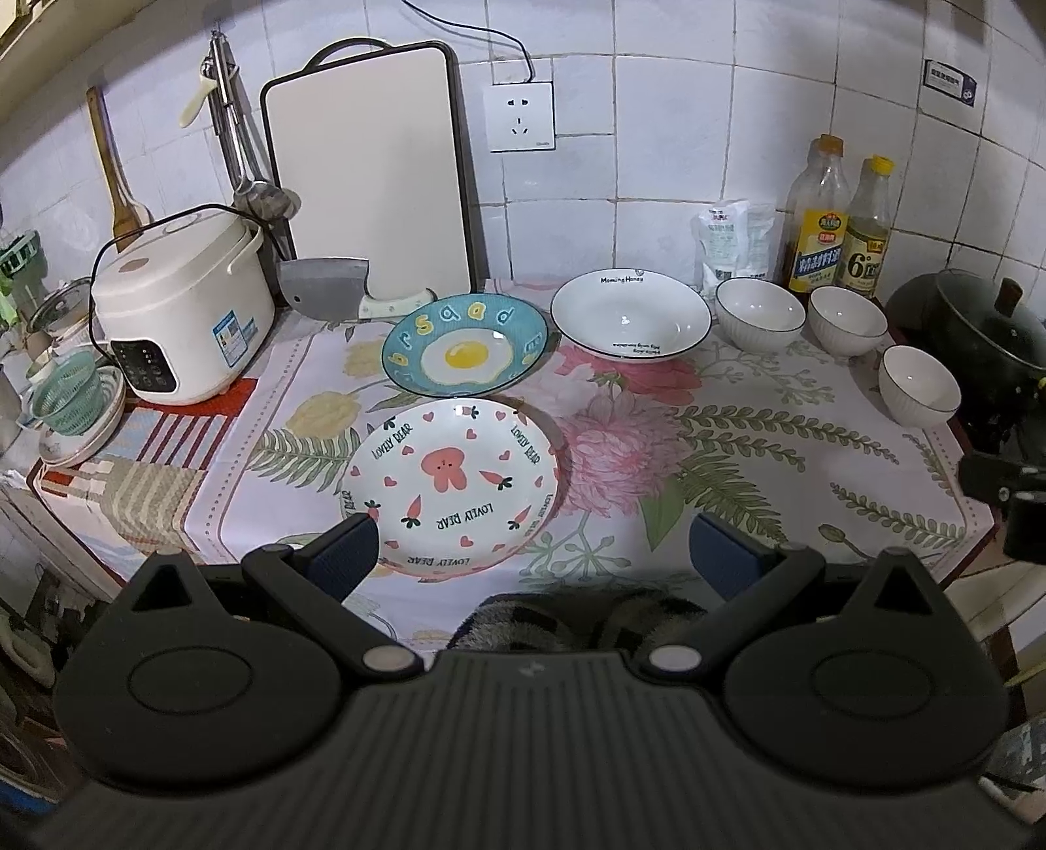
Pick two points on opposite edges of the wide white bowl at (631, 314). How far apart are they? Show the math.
Actual span ≈ 20.4 cm
Edge pixels: (550, 309), (712, 320)
Span in the image = sqrt((712 - 550)^2 + (320 - 309)^2) = 162 px
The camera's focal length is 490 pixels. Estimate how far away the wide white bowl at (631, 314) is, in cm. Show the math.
Distance from the camera = focal length * actual span / span in the image = 490 * 20.4 / 162 = 61.7 cm
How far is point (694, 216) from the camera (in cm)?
61.7
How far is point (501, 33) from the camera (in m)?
0.497
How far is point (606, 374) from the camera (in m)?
0.555
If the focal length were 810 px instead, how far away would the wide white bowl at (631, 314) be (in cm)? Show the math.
Distance from the camera = focal length * actual span / span in the image = 810 * 20.4 / 162 = 102.0 cm
